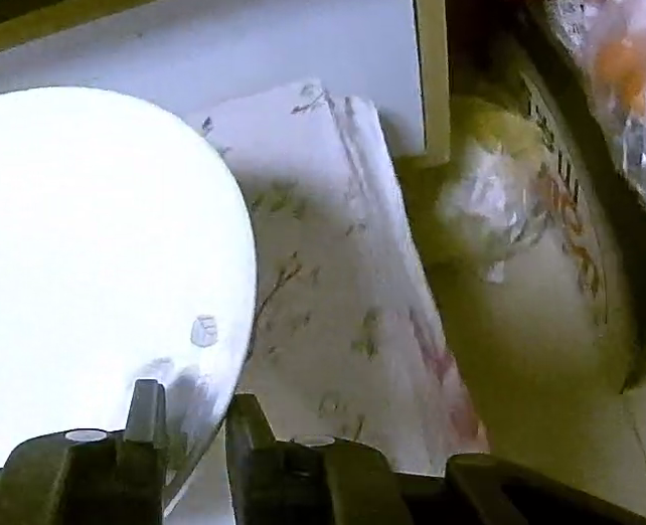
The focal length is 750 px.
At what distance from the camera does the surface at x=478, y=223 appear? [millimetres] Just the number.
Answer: 616
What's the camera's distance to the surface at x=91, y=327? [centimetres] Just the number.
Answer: 17.5
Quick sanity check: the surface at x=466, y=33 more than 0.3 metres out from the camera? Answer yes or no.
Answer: Yes
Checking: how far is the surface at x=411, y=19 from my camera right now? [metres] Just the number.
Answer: 0.399
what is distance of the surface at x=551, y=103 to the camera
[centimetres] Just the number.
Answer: 55.4
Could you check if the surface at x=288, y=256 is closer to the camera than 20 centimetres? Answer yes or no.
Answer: No
